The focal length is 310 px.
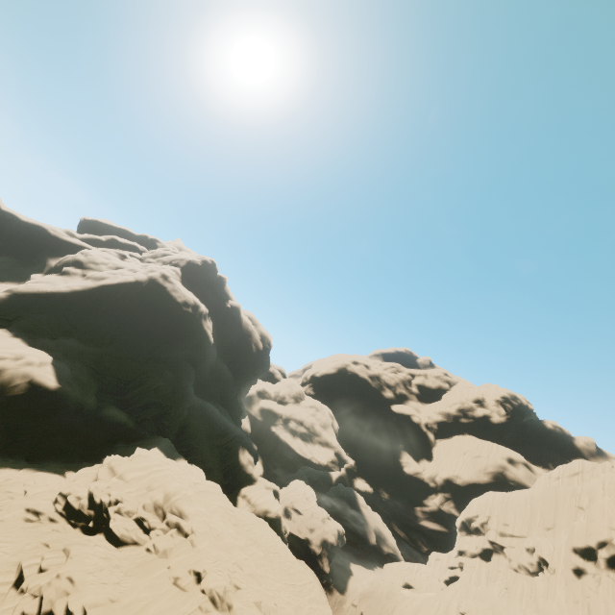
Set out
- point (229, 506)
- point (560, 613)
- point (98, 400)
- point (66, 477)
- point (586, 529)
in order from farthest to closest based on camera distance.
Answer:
point (586, 529), point (560, 613), point (98, 400), point (229, 506), point (66, 477)

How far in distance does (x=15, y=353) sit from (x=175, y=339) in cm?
1718

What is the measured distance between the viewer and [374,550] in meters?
70.7

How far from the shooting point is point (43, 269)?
132ft

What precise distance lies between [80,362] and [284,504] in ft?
147

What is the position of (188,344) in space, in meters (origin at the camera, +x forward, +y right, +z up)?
(44.97, -17.36, -5.41)

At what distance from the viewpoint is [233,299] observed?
225ft

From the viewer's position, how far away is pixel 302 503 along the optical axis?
60125 millimetres

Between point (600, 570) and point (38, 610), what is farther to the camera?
point (600, 570)

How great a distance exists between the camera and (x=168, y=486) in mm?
22469

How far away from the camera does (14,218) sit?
4372cm

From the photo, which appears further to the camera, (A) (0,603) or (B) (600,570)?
(B) (600,570)

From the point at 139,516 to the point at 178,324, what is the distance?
2646 centimetres

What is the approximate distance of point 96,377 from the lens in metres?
34.0

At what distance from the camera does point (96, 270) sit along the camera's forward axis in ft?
139

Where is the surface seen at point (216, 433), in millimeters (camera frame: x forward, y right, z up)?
(46125, -13621, -18954)

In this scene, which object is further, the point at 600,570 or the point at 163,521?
the point at 600,570

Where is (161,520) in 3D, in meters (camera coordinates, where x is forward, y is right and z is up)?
(20.64, -9.77, -14.29)

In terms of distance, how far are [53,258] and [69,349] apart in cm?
1761

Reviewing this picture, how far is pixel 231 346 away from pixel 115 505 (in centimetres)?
4483

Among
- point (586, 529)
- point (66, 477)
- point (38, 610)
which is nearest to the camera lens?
point (38, 610)

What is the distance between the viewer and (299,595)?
24.6 m

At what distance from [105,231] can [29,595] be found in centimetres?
6457
